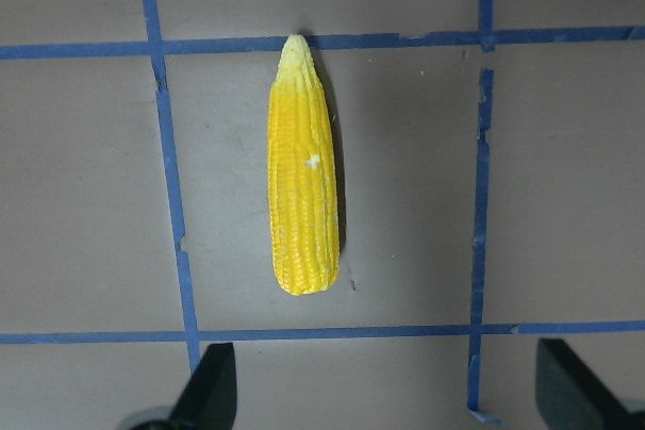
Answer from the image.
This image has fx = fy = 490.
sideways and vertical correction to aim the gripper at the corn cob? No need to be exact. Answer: 4 centimeters left; 4 centimeters up.
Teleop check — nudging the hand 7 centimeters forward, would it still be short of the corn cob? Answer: Yes.
